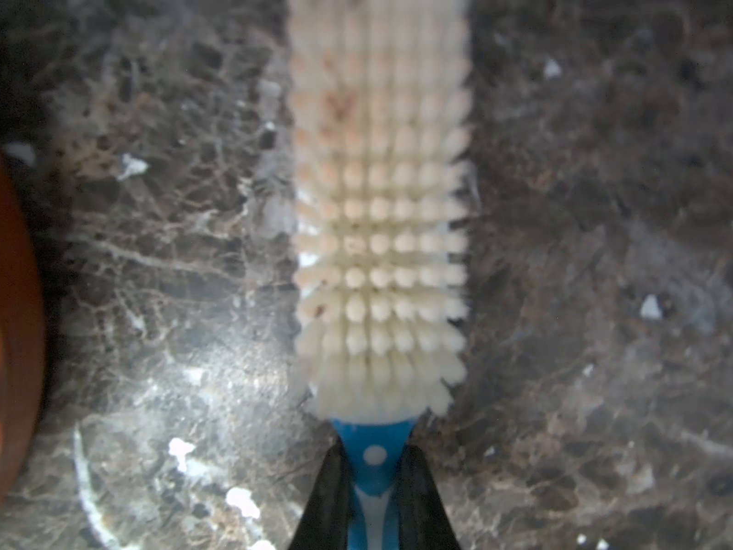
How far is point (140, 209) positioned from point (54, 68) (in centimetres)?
3.7

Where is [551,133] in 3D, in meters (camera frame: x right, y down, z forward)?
(0.048, -0.035, 0.081)

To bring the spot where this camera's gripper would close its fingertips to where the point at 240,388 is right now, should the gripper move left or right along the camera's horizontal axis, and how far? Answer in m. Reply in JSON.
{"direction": "left", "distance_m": 0.040}

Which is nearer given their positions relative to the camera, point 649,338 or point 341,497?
point 341,497

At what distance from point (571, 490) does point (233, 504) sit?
11.2 centimetres

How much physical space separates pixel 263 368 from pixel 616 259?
10.6cm

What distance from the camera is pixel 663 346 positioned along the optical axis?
0.09 meters

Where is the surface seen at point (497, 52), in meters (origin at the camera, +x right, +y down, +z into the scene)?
(0.033, -0.052, 0.078)

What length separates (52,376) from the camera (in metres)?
0.09

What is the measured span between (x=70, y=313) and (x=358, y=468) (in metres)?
0.09

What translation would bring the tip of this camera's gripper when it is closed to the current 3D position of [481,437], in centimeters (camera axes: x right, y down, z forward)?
(3.5, -0.5, 0.2)

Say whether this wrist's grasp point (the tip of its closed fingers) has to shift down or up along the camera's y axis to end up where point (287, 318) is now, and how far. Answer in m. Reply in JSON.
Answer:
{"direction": "up", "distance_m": 0.040}

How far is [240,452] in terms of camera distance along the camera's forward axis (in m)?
0.10

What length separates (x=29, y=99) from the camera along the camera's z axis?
0.265 feet

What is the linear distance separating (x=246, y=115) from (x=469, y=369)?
0.298ft

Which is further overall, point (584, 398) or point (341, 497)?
point (584, 398)

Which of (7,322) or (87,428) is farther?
(87,428)

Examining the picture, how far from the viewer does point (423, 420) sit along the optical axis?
9.5cm

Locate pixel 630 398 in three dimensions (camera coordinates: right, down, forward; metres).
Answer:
(0.082, 0.035, 0.094)

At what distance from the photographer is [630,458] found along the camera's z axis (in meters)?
0.10

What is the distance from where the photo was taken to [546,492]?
0.10 meters

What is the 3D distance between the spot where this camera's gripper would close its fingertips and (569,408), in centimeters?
6.3

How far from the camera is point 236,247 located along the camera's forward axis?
8.7 cm

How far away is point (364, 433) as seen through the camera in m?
0.07

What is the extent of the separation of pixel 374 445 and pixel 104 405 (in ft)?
0.28
